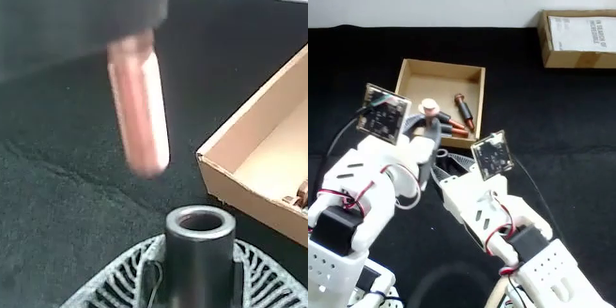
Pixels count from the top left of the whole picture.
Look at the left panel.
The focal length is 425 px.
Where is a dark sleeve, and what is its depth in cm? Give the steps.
Pixel: (200, 279)
Edge pixels: (163, 275), (233, 277)
Size in the image = √((233 − 163)² + (277 − 275)²) = 70 px
Physical size ≈ 2.0 cm
Distance from the camera = focal length × physical size / size in the image = 425 × 2.0 / 70 = 12.1 cm
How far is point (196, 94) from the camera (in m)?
0.394
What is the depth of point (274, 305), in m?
0.100
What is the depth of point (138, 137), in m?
0.090
